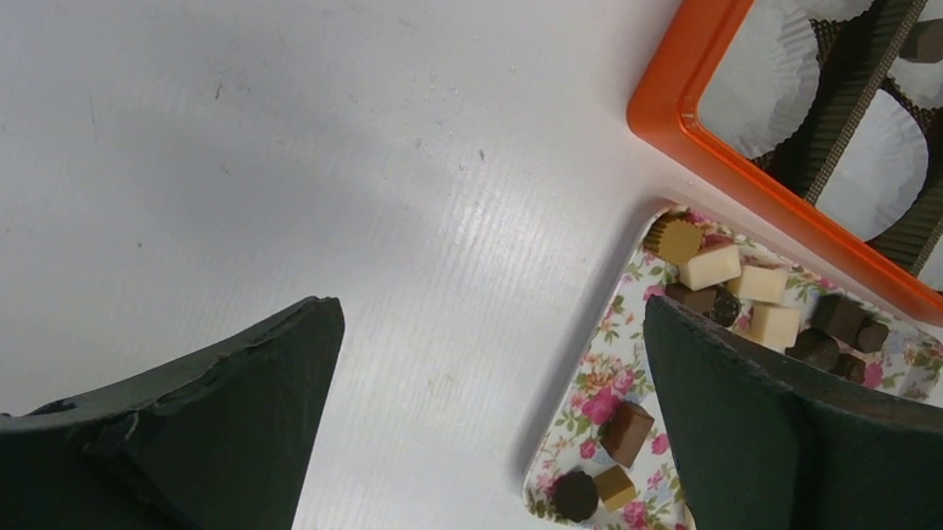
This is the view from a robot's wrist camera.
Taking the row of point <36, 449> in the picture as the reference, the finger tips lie above it.
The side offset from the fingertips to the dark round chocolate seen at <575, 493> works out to 5.3cm to the right.
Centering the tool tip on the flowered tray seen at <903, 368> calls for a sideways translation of 32.3cm to the right.
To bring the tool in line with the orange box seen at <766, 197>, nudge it right.
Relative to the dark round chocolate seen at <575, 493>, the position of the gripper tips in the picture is higher.
